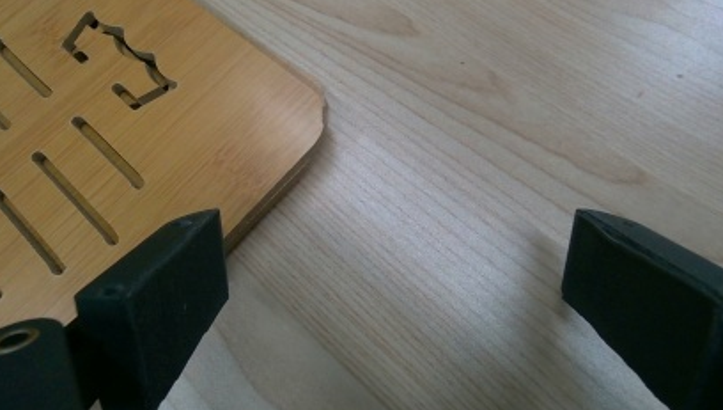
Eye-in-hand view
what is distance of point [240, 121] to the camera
4.6 in.
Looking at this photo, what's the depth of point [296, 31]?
5.3 in.
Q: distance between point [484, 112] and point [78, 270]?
5.0 in.
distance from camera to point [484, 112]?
4.7 in.
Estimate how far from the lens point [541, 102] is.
4.7 in.
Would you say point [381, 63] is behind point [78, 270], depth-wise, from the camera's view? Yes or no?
Yes.
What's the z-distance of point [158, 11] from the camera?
5.2 in.
